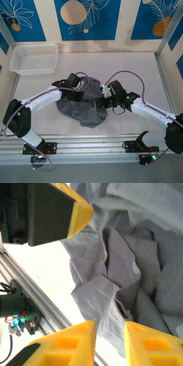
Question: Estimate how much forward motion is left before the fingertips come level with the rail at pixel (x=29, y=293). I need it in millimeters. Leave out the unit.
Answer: 275

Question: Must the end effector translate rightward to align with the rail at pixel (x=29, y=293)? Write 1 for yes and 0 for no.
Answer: 0

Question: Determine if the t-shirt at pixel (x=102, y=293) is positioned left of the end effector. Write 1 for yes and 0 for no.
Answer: 1

